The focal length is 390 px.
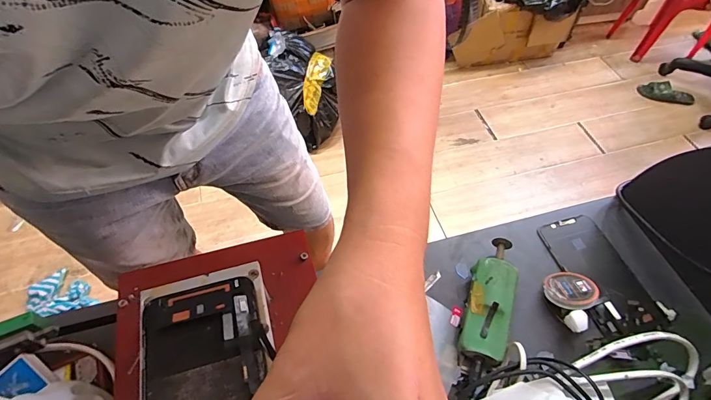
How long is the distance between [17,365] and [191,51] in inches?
11.39

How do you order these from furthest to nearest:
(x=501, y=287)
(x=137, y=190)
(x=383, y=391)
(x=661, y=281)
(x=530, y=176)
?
1. (x=530, y=176)
2. (x=137, y=190)
3. (x=661, y=281)
4. (x=501, y=287)
5. (x=383, y=391)

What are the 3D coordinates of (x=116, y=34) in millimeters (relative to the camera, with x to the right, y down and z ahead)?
(-153, -106, 249)

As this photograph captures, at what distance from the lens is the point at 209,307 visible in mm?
251

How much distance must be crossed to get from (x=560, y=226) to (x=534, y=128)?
1343 millimetres

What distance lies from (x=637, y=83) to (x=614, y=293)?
5.984 ft

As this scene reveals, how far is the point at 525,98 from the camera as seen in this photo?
1.716m

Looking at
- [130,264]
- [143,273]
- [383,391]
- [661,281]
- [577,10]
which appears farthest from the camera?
[577,10]

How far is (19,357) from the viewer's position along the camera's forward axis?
31.9cm

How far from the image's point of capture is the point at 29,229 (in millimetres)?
1336

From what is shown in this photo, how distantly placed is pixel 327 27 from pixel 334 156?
0.555m

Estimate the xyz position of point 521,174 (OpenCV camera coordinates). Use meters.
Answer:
(0.638, -0.099, 1.491)

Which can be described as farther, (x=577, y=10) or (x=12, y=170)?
(x=577, y=10)

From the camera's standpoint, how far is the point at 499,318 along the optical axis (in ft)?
1.181

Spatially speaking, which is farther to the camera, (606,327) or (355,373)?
(606,327)

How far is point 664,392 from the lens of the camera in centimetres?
34.9

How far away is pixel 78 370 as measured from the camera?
35.1 centimetres

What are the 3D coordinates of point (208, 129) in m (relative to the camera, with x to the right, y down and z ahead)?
(-0.182, -0.088, 0.480)

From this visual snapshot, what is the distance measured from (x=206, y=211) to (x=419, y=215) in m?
1.285

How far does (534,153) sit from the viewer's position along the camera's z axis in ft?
5.001

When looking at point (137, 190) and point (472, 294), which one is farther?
point (137, 190)

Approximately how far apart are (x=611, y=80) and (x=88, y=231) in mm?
2097

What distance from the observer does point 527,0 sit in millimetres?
1566
